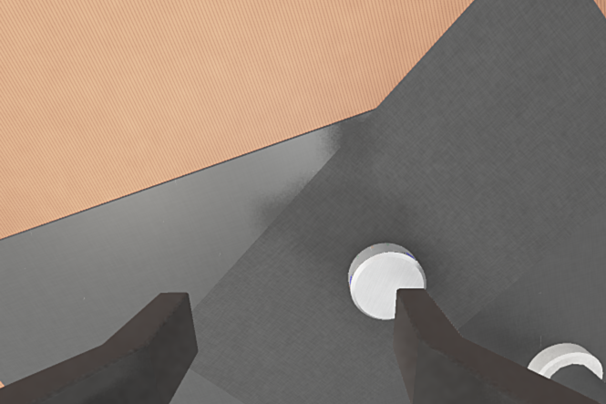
Check whether the can located at (383, 278) sits less than 0.4 m away from the jaw tips.
=> yep
How distant is the surface at (310, 154) from the gripper fingertips?
=> 0.245 m
Side offset from my fingertips to the surface at (222, 218)?
=> left 0.104 m
